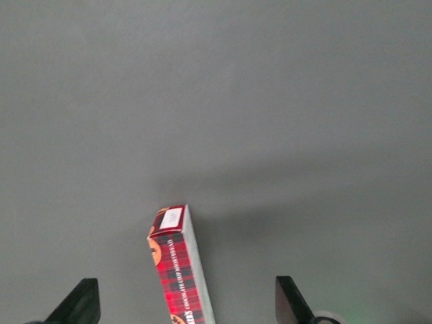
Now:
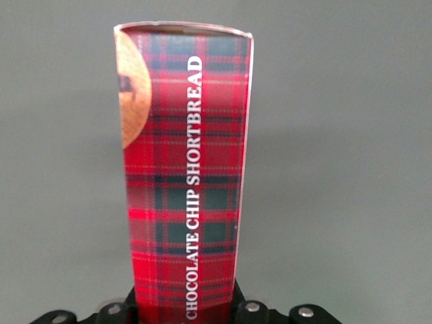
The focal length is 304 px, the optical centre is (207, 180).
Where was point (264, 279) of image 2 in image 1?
[268, 274]
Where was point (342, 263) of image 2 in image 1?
[319, 257]
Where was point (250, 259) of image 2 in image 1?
[255, 261]
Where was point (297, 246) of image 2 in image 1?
[285, 249]
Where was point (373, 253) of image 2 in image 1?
[339, 247]
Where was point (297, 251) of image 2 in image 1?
[286, 252]
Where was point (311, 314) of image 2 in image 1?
on the gripper
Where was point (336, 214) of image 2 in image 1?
[305, 224]
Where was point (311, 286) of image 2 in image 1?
[302, 276]
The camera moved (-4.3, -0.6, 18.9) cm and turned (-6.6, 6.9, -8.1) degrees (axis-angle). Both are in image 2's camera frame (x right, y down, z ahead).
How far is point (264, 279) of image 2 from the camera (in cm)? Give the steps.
Match in image 1: (268, 274)
Lens distortion: small
Without the rotation = (268, 274) rotated by (6.6, -6.9, 8.1) degrees = (219, 241)
Disparity in x = 219 - 264 = -45 px
Pixels from centre = 219 - 207 = 12 px
Depth = (focal length * move right - pixels from centre * move ahead) / disparity = (304 * (-4.3) - 12 * 18.9) / (-45) = (-1307.2 - 226.8) / (-45) = -1534 / (-45) = 34.1 cm
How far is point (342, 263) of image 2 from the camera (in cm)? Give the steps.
Match in image 1: (319, 257)
Lens distortion: small
Without the rotation = (319, 257) rotated by (6.6, -6.9, 8.1) degrees = (268, 230)
Disparity in x = 268 - 342 = -74 px
Pixels from centre = 268 - 207 = 61 px
Depth = (focal length * move right - pixels from centre * move ahead) / disparity = (304 * (-4.3) - 61 * 18.9) / (-74) = (-1307.2 - 1152.9) / (-74) = -2460.1 / (-74) = 33.2 cm
